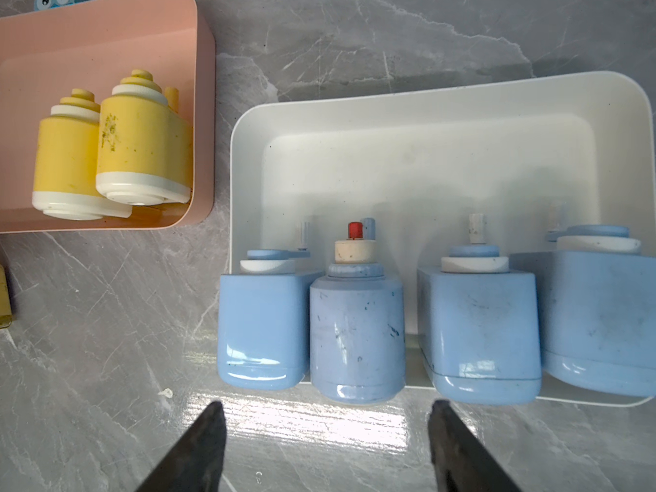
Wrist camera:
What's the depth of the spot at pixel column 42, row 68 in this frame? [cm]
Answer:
33.0 centimeters
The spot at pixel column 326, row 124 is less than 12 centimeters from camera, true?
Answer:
nope
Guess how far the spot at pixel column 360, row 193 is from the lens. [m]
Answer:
0.262 meters
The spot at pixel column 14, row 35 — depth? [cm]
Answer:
30.8 centimeters
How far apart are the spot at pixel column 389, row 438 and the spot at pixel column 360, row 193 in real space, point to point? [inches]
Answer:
7.0 inches
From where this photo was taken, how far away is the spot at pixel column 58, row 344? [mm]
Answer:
317 millimeters
